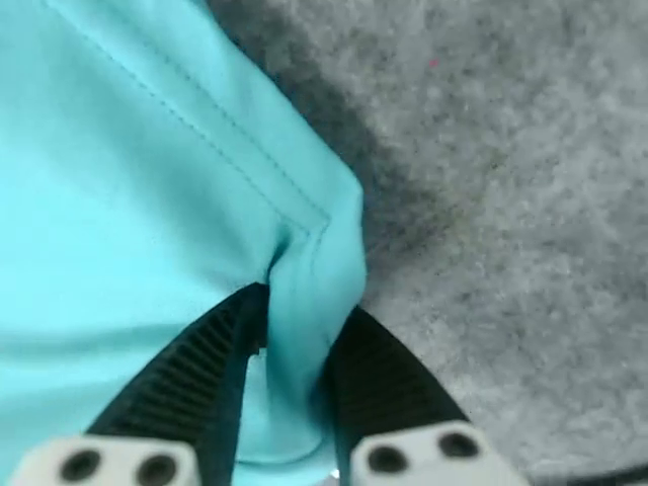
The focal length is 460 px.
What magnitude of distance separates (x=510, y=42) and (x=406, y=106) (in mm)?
26

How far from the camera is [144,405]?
0.286ft

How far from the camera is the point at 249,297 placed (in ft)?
0.403

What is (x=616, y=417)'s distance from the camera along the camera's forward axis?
14.1 centimetres

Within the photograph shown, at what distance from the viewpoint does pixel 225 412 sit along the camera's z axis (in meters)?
0.091

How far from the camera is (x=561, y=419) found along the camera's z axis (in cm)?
14.5

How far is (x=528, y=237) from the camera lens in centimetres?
12.3

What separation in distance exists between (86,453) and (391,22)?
105 millimetres

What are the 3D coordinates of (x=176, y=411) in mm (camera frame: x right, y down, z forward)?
(-26, 33, 87)

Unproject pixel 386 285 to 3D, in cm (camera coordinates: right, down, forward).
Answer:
(2.0, 1.5, 13.7)

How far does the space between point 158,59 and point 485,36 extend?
77 mm

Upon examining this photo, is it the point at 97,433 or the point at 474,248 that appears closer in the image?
the point at 97,433

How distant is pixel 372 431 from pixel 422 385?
0.016m

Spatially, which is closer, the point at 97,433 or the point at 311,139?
the point at 97,433

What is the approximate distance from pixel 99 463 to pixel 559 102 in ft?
0.387

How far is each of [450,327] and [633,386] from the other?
0.056m

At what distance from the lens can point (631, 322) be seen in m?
0.127

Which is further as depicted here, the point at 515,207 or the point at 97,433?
the point at 515,207

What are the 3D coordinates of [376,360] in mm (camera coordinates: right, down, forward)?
(13, 27, 101)

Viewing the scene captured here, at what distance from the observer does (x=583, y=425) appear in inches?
5.69

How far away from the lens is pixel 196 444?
0.260 feet
